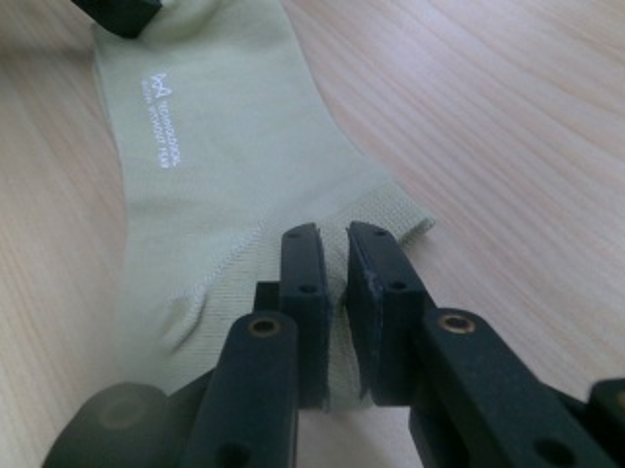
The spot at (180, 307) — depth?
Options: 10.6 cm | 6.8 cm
10.6 cm
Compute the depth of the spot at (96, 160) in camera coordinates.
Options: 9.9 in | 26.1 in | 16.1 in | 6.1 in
6.1 in
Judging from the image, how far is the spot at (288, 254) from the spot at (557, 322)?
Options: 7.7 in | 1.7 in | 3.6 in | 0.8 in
3.6 in
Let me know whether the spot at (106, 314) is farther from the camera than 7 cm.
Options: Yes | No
Yes
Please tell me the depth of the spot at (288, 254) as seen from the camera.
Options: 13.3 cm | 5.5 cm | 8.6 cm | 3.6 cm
8.6 cm
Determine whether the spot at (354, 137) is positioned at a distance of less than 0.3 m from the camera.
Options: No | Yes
Yes
